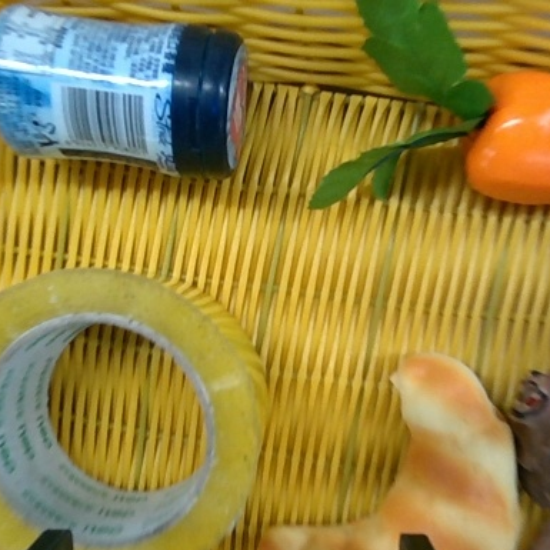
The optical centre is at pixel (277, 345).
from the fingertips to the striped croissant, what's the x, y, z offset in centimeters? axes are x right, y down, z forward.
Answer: [7.4, -0.7, 3.3]
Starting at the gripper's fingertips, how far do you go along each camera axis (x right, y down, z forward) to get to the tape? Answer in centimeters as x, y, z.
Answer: [-8.4, -1.0, 3.5]
